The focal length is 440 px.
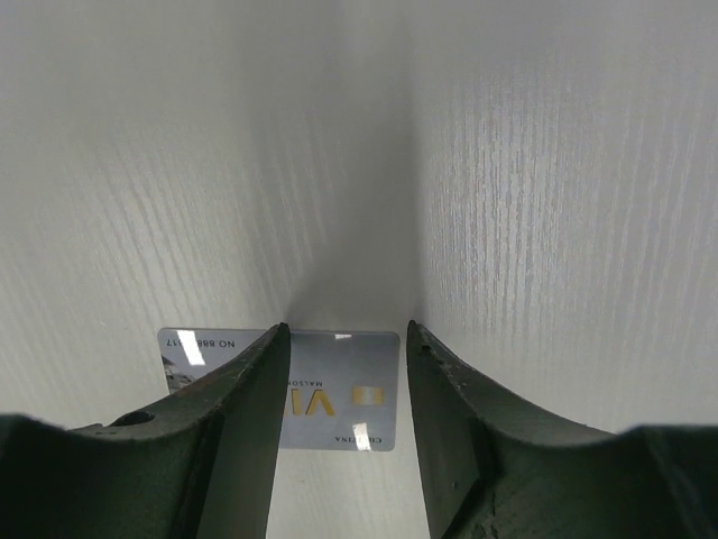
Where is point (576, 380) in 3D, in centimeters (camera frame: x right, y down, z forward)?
(7.7, 3.8, 15.5)

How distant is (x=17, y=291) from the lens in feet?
0.487

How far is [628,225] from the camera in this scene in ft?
0.432

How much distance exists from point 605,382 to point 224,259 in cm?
13.8

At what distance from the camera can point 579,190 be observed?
12.8 cm

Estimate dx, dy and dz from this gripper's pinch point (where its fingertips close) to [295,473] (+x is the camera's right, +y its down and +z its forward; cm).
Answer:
(-2.2, 6.1, 2.9)

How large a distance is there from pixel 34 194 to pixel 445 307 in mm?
134

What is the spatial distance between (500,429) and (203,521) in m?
0.047

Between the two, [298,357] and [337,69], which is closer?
[337,69]

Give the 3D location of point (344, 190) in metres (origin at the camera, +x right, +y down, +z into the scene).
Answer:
(-0.004, -0.025, 0.130)

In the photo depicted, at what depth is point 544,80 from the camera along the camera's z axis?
0.116 metres

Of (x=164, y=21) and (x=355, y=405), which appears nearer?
(x=164, y=21)

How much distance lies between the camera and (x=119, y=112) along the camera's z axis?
0.123 metres

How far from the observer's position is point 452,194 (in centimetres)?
13.0

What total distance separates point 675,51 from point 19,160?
18.6 centimetres

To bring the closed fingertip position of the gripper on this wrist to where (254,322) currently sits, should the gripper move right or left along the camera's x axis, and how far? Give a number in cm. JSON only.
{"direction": "left", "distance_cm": 3.2}

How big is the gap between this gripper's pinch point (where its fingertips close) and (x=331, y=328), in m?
0.006

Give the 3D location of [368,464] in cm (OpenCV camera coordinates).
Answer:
(0.4, 7.6, 17.5)

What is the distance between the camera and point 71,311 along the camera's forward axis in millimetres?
151

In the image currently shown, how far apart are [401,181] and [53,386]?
0.150 meters

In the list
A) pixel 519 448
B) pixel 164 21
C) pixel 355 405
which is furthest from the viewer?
pixel 355 405

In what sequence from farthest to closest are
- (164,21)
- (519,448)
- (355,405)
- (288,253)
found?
(355,405)
(288,253)
(164,21)
(519,448)

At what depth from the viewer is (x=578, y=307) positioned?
143 millimetres

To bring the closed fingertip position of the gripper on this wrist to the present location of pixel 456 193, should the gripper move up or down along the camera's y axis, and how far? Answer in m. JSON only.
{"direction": "up", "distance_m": 0.044}

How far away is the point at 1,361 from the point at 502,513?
0.597 feet

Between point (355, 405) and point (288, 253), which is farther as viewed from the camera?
point (355, 405)

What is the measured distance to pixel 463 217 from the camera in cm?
13.2
